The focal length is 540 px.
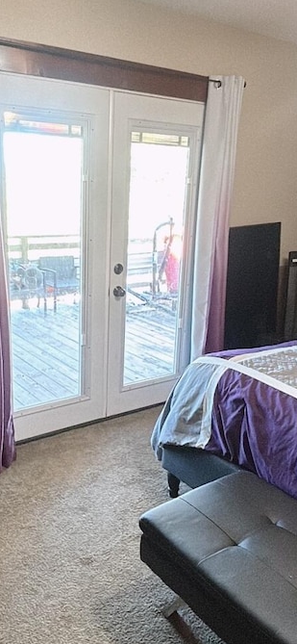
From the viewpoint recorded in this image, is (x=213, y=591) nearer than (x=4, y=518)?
Yes

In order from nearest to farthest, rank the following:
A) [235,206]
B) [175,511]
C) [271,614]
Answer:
[271,614], [175,511], [235,206]

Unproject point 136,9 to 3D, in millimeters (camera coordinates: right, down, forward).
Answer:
(-74, -1673, 2920)

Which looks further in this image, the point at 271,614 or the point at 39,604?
the point at 39,604

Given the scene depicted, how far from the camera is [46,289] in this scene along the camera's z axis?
10.0 ft

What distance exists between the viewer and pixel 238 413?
2212mm

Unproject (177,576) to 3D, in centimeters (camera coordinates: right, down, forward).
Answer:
(9, 80, 167)

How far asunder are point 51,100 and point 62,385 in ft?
5.29

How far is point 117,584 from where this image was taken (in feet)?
6.72

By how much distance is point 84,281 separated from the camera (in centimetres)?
312

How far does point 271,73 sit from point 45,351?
2.37 m

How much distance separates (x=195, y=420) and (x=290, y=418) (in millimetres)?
483

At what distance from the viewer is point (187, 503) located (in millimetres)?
1840

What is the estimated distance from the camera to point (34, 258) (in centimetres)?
294

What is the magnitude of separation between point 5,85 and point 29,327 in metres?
1.28

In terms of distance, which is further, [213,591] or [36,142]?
[36,142]

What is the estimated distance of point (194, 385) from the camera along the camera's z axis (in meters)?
2.46

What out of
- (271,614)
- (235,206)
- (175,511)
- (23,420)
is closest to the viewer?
(271,614)

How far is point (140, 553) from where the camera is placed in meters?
1.84

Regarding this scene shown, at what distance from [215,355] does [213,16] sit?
2013mm

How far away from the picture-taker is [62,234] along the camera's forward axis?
118 inches

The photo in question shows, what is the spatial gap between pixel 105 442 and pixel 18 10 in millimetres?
2296

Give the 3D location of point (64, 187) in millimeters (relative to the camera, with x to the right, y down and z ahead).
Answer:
(-464, -733, 2938)
